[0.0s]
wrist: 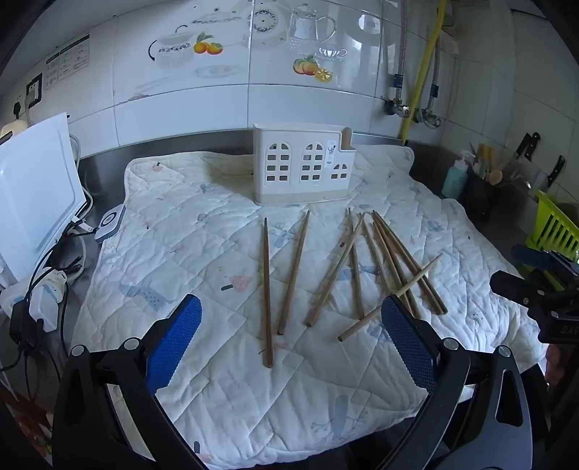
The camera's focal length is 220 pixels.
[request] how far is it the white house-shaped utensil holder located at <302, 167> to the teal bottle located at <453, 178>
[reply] 480 mm.
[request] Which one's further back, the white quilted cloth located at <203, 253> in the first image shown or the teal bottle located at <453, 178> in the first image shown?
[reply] The teal bottle.
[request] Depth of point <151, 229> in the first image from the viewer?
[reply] 325 mm.
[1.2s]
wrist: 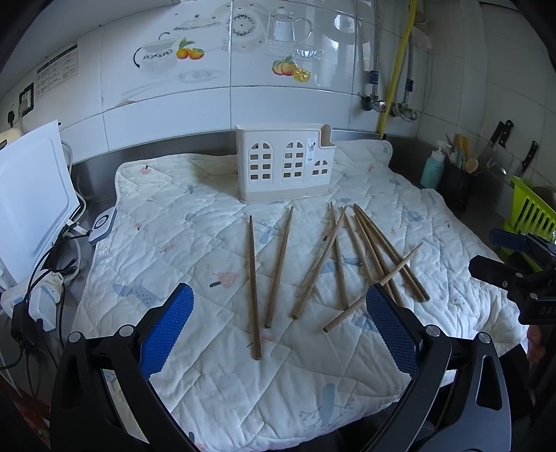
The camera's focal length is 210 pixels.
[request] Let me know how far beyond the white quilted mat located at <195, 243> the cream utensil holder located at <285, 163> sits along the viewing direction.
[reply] 74 mm.
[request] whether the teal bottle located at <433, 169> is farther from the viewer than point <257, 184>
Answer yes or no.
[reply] Yes.
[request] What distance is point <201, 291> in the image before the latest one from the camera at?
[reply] 241 mm.
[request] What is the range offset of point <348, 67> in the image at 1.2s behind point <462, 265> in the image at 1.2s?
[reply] 171 mm.
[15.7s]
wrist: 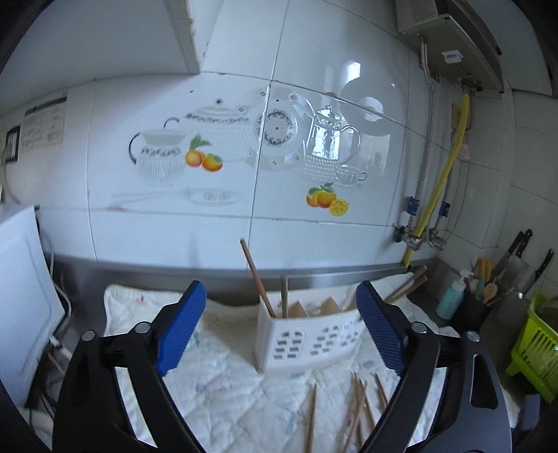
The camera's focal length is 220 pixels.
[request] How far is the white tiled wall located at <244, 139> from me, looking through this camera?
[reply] 334 mm.
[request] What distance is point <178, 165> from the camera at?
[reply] 317 mm.
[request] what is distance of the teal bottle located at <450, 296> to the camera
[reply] 463 mm.
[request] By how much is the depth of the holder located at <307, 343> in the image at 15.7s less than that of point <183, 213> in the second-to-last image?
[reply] 80 mm.
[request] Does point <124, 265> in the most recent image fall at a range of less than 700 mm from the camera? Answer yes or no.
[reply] Yes.
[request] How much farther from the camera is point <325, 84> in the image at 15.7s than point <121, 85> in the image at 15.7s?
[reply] 103 mm.
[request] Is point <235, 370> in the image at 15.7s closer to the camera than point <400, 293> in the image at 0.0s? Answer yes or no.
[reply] No.
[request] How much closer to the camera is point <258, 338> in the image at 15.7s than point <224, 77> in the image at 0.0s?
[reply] 75 mm.
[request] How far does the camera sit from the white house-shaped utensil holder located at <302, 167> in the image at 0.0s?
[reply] 380 mm.
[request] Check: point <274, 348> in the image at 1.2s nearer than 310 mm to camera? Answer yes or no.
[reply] Yes.
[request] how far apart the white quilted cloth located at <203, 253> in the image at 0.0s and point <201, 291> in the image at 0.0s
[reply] 68 mm.
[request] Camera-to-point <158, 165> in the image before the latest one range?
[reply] 429 mm.
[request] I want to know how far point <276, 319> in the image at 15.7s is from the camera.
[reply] 257 mm.
